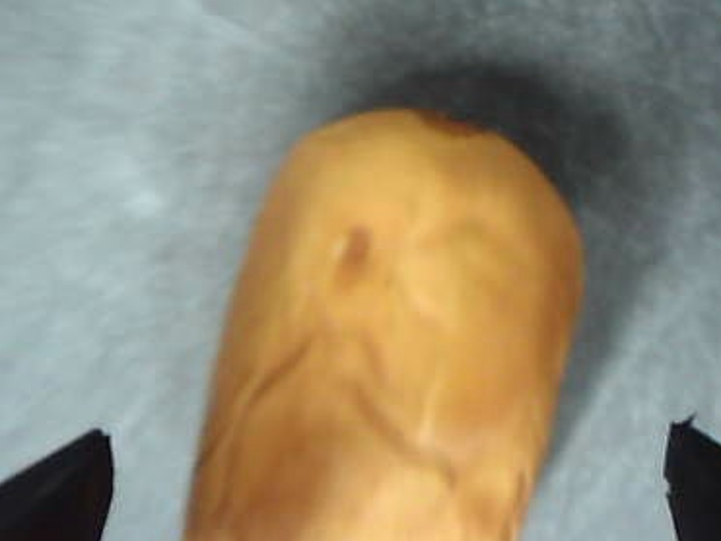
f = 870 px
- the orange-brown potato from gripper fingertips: 20 millimetres
